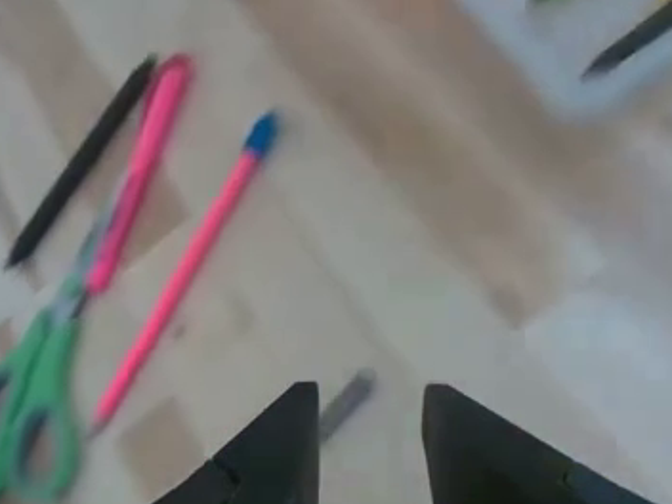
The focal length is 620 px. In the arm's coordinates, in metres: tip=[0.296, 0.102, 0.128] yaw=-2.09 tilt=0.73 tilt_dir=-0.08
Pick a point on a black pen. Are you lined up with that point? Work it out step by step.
Black pen: at (130, 92)
Spot straight below the gripper: (474, 451)
Gap right in the picture ~ -0.178 m
Gap up in the picture ~ 0.201 m
Picture right, in the arm's axes = (cos(yaw), sin(yaw)) = (cos(-2.09), sin(-2.09)) = (-0.496, -0.868)
Picture up, in the arm's axes = (-sin(yaw), cos(yaw)) = (0.868, -0.496)
Move = gap right * picture right + gap up * picture up = -0.178 * (-0.496, -0.868) + 0.201 * (0.868, -0.496) = (0.263, 0.055) m
New position = tip + move = (0.296, 0.102) + (0.263, 0.055) = (0.559, 0.157) m
Length of the move = sqrt(0.263**2 + 0.055**2) = 0.269 m
Lined up (within 0.02 m)? 0.269 >= 0.02, so no
